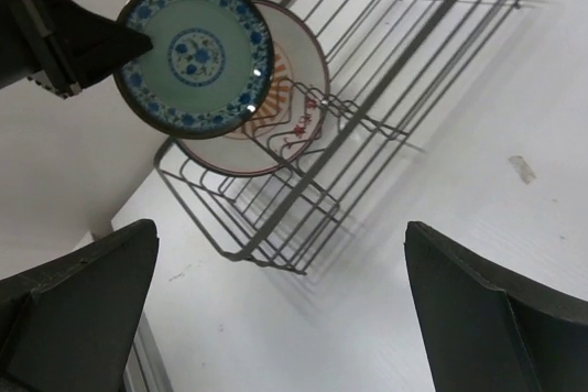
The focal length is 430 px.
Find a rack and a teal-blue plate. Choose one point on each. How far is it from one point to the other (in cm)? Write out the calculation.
Rack: pixel (402, 9), depth: about 57.4 cm
Teal-blue plate: pixel (199, 84), depth: about 41.6 cm
Gap across the image: about 27.0 cm
Depth gap = 57.4 - 41.6 = 15.8 cm
Straight-line distance = sqrt(gap across the image^2 + depth gap^2) = sqrt(27.0^2 + 15.8^2) = 31.3 cm
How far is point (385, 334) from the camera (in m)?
0.352
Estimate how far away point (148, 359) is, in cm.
50.8
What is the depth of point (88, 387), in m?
0.101
